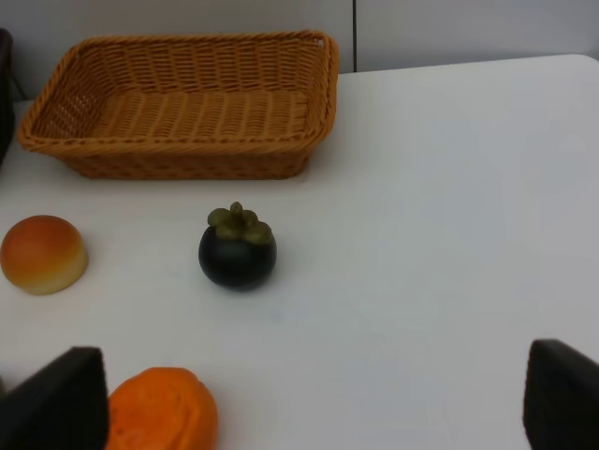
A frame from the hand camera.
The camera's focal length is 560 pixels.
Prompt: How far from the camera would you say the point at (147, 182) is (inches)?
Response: The camera is 22.3 in from the point at (147, 182).

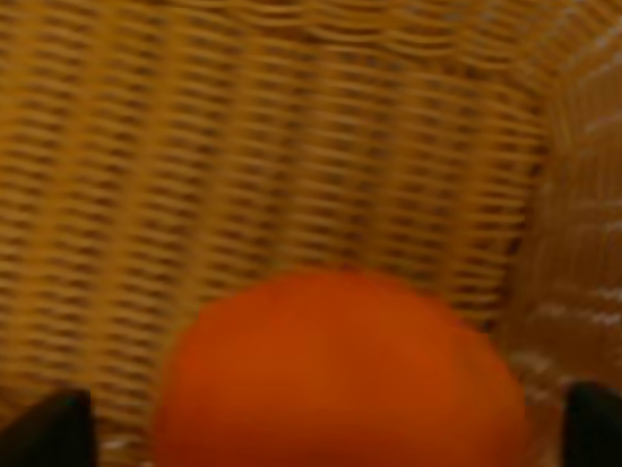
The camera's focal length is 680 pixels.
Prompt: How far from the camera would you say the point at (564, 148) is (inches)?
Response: The camera is 8.5 in from the point at (564, 148).

